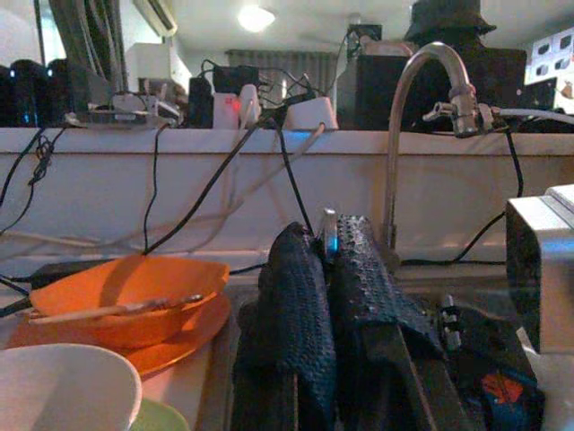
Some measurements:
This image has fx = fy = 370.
**Question:** Is the surface at (x=226, y=385) out past 6 in from the camera?
A. No B. Yes
**Answer:** B

**Question:** Is the surface at (x=459, y=229) out past 60 in from the camera?
A. Yes B. No
**Answer:** B

**Question:** Is the surface at (x=71, y=322) out past 5 in from the camera?
A. No B. Yes
**Answer:** B

**Question:** Is the surface at (x=45, y=308) out past 23 in from the camera?
A. Yes B. No
**Answer:** B

**Question:** Is the surface at (x=10, y=408) out past 17 in from the camera?
A. No B. Yes
**Answer:** A

**Question:** Is the surface at (x=134, y=146) out past 40 in from the camera?
A. No B. Yes
**Answer:** A

**Question:** what is distance between the surface at (x=71, y=322) and the surface at (x=134, y=146)
A. 12.1 in B. 2.4 in C. 4.1 in D. 7.1 in
**Answer:** A

